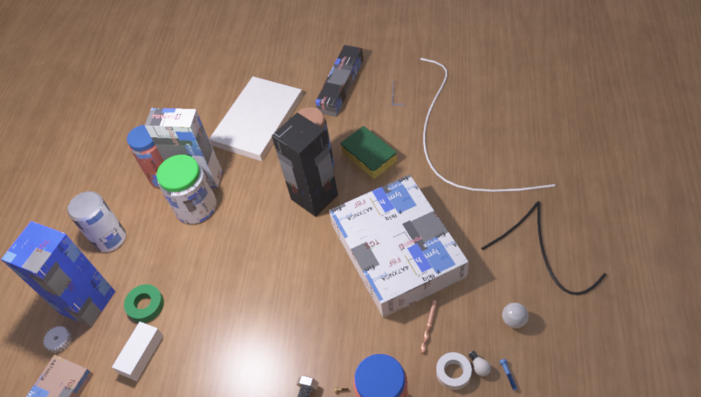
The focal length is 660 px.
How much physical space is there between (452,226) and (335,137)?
12.84 inches

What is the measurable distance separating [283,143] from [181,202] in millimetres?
248

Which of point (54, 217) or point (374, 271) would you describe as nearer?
point (374, 271)

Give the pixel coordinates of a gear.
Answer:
(57,339)

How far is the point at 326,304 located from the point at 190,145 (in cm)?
39.3

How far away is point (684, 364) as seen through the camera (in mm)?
1067

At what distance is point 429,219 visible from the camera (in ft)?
3.940

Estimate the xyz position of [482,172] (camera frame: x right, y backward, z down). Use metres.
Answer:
(0.262, -1.318, -0.052)

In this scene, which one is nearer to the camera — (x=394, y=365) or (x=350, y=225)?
(x=394, y=365)

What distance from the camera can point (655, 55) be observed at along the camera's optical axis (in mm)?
1450

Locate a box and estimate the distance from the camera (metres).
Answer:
(59, 273), 1.089 metres

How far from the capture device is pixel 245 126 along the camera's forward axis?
1419 millimetres

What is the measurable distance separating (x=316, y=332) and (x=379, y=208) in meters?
0.252

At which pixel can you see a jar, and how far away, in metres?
(186, 188), 1.227 metres

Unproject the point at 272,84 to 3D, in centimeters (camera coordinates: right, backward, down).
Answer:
(-17.4, -148.2, -25.3)

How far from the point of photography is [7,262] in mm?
1058

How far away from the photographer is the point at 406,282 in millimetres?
1134

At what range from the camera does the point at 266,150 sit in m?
1.393

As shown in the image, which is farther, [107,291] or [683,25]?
[683,25]

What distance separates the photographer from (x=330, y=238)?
126.6 centimetres
